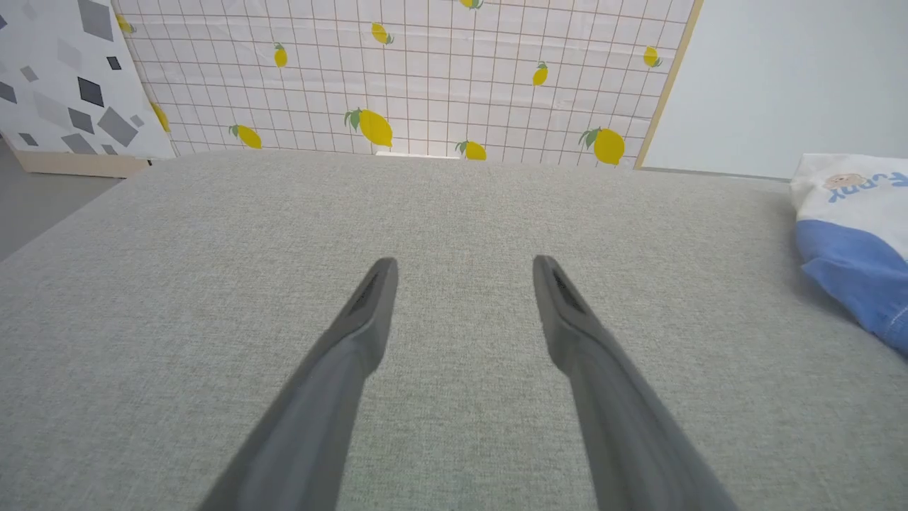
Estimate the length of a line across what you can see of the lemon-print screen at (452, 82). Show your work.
Physical span ≈ 125.9 cm
Edges: (142, 82), (672, 82)
Span in the image = 672 - 142 = 530 px
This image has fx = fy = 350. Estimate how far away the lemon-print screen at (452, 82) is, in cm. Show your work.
Depth = focal length × physical span / span in the image = 350 × 125.9 / 530 = 83.1 cm
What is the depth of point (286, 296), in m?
0.207
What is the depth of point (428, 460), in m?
0.142
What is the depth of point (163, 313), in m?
0.196
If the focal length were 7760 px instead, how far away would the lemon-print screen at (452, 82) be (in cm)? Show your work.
Depth = focal length × physical span / span in the image = 7760 × 125.9 / 530 = 1843.4 cm
